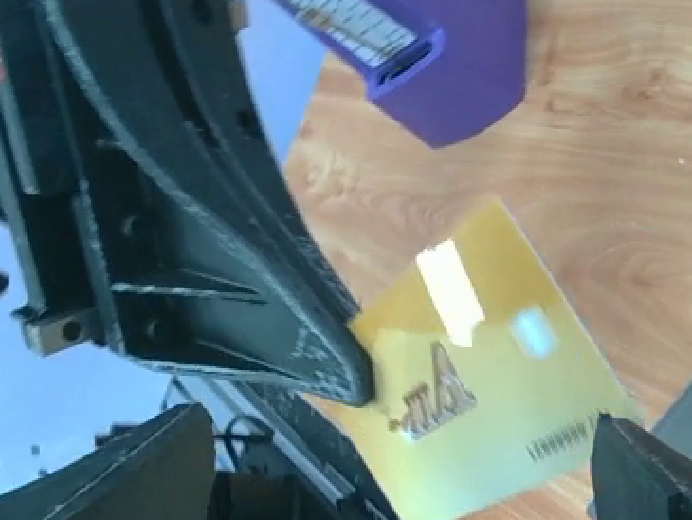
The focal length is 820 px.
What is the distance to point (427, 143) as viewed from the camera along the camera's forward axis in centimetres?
59.4

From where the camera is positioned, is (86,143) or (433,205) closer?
(86,143)

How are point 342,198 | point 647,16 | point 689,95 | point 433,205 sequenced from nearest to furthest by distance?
point 689,95
point 647,16
point 433,205
point 342,198

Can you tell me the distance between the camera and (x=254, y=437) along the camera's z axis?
67.8 cm

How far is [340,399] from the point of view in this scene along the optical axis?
200 millimetres

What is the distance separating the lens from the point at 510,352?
0.542 feet

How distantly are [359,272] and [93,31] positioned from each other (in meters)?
0.435

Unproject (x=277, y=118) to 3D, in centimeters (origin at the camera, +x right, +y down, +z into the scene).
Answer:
(-6.3, -13.6, 82.0)

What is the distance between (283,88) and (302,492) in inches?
15.92

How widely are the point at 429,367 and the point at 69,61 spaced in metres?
0.114

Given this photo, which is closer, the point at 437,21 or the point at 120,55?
the point at 120,55

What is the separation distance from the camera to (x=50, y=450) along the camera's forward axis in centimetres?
51.4

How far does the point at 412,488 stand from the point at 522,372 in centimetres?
4.8

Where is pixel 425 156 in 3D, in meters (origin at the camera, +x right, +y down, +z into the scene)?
(0.061, -0.075, 0.605)

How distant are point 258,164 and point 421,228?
1.206 feet

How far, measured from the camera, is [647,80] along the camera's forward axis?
0.443m

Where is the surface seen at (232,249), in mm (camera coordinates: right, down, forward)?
(-28, -2, 209)

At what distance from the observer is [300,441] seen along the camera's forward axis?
2.096 feet

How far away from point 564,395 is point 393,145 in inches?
19.77

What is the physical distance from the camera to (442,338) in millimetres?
177

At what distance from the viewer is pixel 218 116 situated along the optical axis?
0.732 ft

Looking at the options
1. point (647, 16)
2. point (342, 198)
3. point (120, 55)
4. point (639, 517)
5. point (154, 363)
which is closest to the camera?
point (639, 517)

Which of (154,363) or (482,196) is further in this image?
(482,196)
